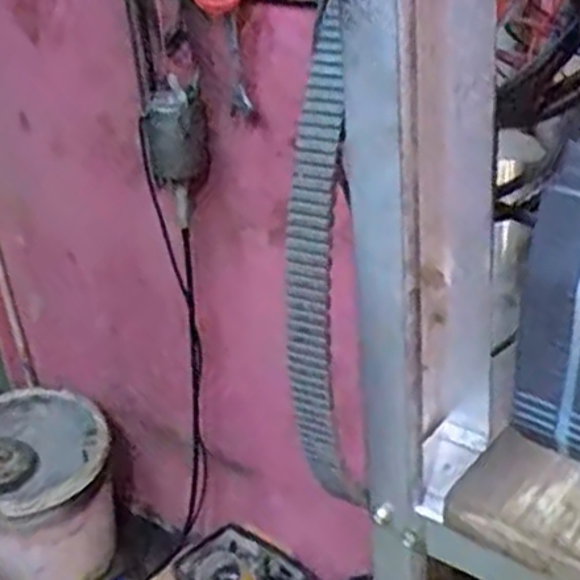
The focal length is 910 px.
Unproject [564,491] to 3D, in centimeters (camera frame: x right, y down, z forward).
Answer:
(13.5, 9.9, 44.1)

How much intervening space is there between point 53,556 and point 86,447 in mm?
203

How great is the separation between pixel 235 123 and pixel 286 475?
738 mm

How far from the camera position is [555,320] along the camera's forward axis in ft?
1.429

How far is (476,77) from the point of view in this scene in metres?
0.423

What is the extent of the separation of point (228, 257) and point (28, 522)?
23.19 inches

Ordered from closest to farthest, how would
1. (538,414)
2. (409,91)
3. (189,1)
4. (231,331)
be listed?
1. (409,91)
2. (538,414)
3. (189,1)
4. (231,331)

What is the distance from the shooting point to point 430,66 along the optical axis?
430mm

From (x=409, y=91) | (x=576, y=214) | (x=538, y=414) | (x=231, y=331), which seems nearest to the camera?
(x=409, y=91)

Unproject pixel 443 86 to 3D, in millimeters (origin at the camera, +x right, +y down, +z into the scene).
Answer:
(74, -98, 431)

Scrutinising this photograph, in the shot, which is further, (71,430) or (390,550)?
(71,430)

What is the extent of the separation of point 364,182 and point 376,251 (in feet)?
0.103

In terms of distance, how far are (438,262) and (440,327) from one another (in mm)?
38

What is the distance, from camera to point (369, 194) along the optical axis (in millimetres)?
397

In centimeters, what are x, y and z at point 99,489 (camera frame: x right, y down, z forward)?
(-34.3, 36.0, 166.8)

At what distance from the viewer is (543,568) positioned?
1.393 feet

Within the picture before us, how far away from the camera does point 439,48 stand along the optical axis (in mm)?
420

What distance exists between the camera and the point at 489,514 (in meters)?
0.443

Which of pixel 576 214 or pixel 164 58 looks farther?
pixel 164 58

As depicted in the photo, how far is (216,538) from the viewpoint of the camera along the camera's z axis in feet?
5.637

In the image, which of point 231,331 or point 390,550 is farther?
point 231,331

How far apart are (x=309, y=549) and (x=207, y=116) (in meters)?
0.914

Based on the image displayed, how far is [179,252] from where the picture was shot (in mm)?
1426
